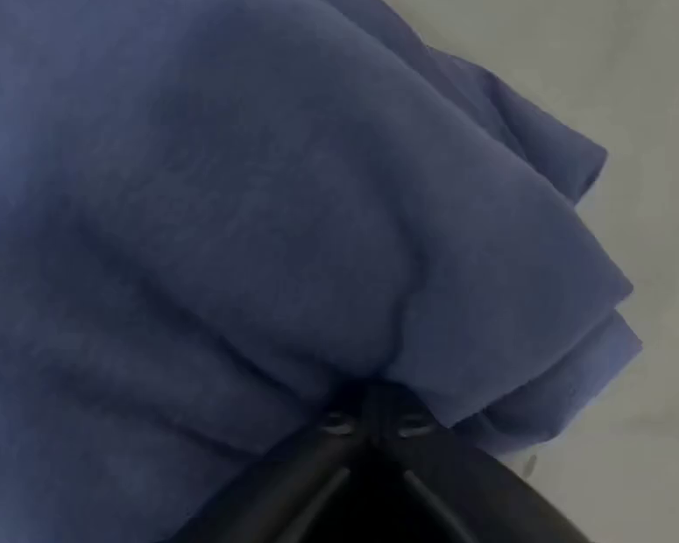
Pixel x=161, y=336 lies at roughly 0.110 m from the camera.
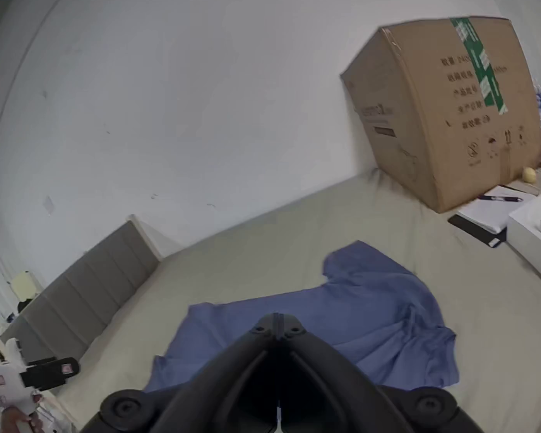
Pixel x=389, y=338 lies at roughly 0.278 m from the camera.
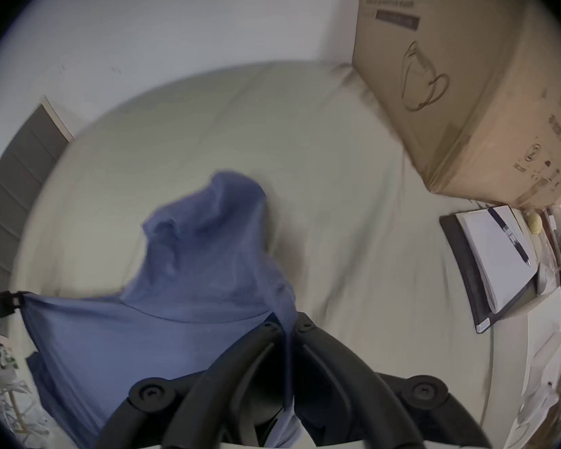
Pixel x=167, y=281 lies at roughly 0.177 m from the camera.
